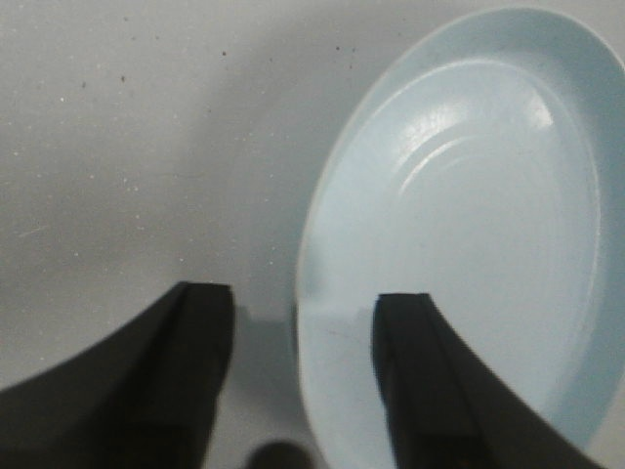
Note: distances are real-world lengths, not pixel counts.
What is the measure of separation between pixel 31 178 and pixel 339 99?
99mm

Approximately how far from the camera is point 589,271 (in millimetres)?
229

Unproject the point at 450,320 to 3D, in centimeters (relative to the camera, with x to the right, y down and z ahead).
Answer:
(5.7, 4.5, 19.9)

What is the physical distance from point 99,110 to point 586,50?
0.187 m

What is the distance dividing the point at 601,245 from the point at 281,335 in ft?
0.525

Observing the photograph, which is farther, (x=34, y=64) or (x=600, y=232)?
(x=600, y=232)

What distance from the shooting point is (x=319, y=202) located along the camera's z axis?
0.169 metres

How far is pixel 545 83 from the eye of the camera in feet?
0.663

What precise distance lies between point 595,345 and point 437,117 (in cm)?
13.7

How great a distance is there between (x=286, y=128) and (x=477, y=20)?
77 millimetres

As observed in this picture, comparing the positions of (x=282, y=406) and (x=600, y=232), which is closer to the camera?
(x=282, y=406)

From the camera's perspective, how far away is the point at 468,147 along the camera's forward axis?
0.192m

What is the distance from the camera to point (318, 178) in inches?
6.67

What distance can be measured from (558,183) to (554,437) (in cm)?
16.7

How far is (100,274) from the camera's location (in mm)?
148

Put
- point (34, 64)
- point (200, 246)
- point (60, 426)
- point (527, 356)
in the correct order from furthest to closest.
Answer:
1. point (527, 356)
2. point (200, 246)
3. point (34, 64)
4. point (60, 426)

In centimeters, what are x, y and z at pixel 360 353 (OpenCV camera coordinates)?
(1.8, 5.4, 18.5)

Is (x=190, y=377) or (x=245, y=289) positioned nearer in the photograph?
(x=190, y=377)

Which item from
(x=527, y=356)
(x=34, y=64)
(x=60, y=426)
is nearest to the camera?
(x=60, y=426)

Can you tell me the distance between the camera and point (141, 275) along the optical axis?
0.502ft

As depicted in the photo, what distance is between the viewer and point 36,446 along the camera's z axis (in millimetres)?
61

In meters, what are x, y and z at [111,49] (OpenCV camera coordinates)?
(-0.059, -0.048, 0.141)

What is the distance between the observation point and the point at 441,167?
0.620 ft
